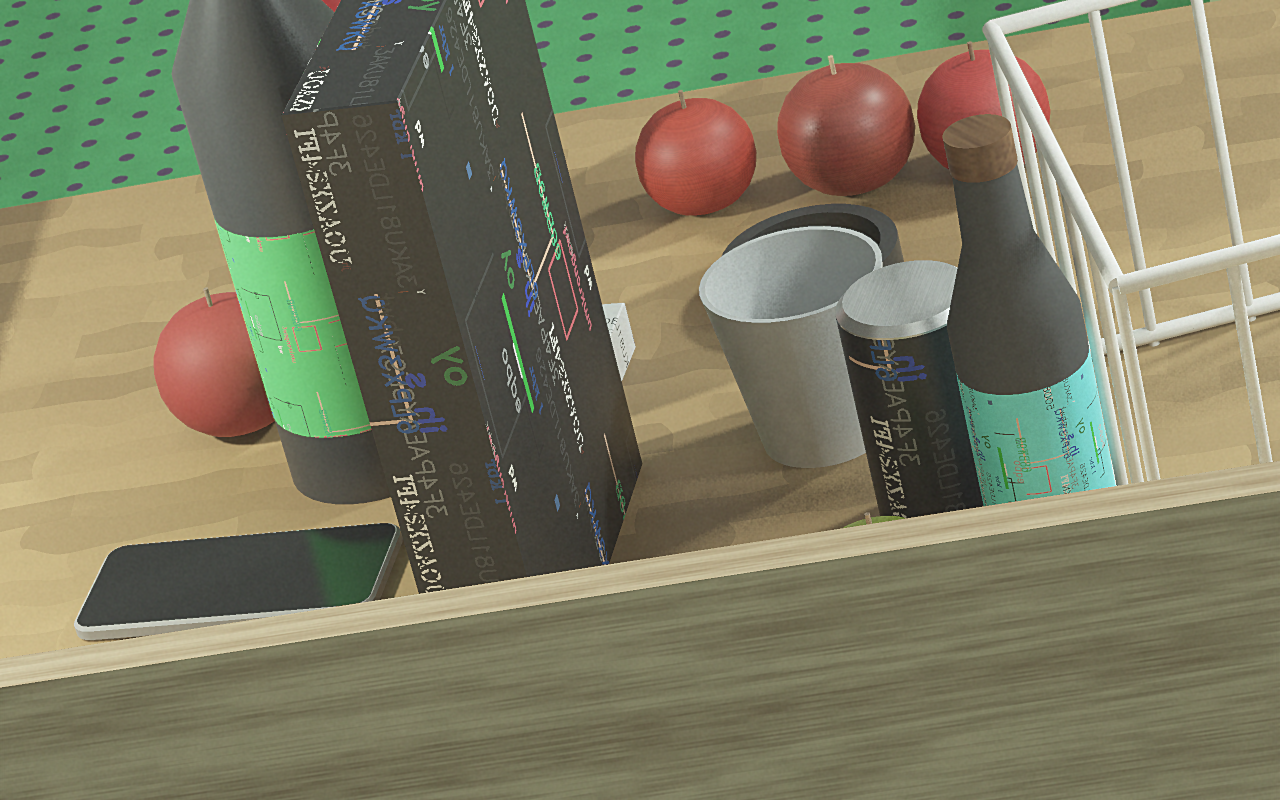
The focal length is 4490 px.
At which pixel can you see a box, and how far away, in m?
(465, 288), 1.961 m

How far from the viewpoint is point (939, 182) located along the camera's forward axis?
2.401 m

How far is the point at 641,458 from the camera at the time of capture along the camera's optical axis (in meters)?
2.222

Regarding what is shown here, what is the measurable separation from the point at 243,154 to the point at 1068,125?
1.659ft

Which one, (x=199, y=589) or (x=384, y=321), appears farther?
(x=199, y=589)

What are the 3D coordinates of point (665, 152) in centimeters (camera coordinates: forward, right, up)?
(239.3, 1.4, 13.2)

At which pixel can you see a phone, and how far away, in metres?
(235, 579), 2.190 metres

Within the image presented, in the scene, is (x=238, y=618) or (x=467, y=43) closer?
(x=467, y=43)

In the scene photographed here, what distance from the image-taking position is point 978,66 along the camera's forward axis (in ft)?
7.756

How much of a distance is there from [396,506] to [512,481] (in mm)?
53

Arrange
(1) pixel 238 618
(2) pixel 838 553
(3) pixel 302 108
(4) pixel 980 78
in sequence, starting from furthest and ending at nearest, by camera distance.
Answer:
(4) pixel 980 78, (1) pixel 238 618, (3) pixel 302 108, (2) pixel 838 553

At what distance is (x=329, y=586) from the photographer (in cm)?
216.6

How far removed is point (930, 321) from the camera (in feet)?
6.665

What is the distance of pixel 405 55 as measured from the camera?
192.9 centimetres

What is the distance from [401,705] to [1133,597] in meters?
0.274

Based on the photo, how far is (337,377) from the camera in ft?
7.236

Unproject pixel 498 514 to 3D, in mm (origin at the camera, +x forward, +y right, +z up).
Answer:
(1997, -63, -51)

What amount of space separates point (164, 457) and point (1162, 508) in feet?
2.745

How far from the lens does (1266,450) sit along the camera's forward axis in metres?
1.931
